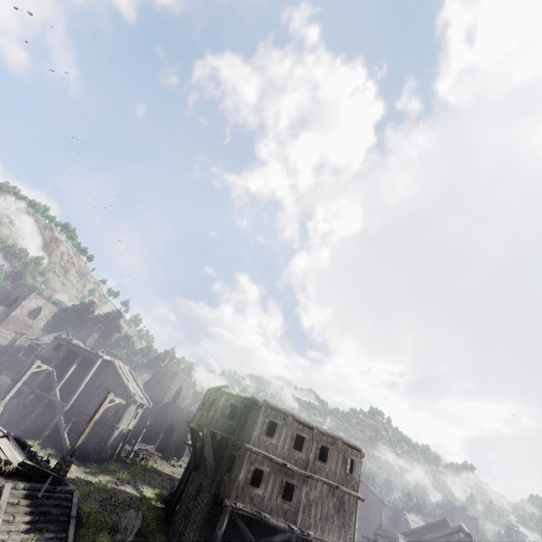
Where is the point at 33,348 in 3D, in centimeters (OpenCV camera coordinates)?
(-4035, 1316, 4603)

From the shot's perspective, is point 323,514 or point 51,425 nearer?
point 323,514

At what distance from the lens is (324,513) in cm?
1752

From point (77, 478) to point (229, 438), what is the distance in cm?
1360

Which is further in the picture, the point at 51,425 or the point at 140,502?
the point at 51,425

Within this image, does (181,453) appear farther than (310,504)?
Yes

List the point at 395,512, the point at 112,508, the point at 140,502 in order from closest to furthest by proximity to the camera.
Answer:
the point at 112,508, the point at 140,502, the point at 395,512

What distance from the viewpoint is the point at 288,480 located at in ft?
56.5

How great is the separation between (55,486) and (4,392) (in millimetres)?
22806

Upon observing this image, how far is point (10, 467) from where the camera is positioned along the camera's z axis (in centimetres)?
1310

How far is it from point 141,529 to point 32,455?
8632 millimetres

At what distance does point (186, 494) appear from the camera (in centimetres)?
2005

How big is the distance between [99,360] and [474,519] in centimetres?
7788

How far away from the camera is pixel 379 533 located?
2942 cm

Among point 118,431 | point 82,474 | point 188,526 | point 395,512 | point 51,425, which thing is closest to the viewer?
point 188,526

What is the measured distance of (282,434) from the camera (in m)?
18.4

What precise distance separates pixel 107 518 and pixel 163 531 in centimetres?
551

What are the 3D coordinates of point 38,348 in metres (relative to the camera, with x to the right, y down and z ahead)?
(-37.34, 12.45, 43.53)

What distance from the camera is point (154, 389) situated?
44.9 meters

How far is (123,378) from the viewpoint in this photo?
32.4 metres

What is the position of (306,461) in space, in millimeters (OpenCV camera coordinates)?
(2445, 12913, 18406)

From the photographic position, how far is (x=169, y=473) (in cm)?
3438

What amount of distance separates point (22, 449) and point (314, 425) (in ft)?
60.5
